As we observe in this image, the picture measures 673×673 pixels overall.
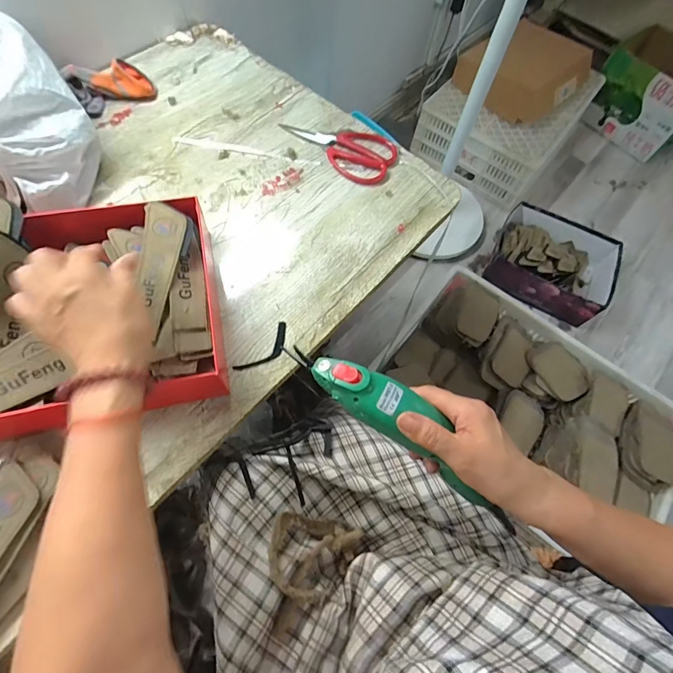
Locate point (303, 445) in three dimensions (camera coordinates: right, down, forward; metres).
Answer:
(-0.040, 0.130, 0.456)

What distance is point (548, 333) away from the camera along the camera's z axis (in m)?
0.905

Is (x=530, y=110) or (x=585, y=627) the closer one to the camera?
(x=585, y=627)

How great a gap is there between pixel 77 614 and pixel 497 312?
2.916 feet

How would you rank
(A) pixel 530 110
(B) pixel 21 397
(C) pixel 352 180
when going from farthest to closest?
(A) pixel 530 110, (C) pixel 352 180, (B) pixel 21 397

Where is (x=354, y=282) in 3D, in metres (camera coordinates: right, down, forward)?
(0.024, -0.070, 0.497)

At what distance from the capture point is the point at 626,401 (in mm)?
846

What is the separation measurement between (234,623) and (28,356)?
0.311 meters

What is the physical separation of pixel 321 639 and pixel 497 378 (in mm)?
647

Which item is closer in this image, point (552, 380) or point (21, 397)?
point (21, 397)

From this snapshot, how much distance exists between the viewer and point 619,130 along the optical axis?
5.093 feet

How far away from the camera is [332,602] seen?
1.199 feet

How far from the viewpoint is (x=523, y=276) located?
3.505 ft

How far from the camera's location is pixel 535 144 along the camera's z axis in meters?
1.244

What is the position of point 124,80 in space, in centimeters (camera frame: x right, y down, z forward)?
(-33.9, -41.0, 60.9)

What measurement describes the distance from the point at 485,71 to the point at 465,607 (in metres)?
1.011

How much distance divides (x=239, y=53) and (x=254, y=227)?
40.9cm

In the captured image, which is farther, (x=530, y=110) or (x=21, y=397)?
(x=530, y=110)

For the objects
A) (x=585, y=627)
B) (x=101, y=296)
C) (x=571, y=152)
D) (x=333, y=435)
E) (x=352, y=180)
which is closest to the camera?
(x=585, y=627)

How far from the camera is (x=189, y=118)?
0.618 metres

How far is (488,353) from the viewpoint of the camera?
34.12 inches

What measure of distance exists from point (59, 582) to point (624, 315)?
4.572ft

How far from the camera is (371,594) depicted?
0.352m
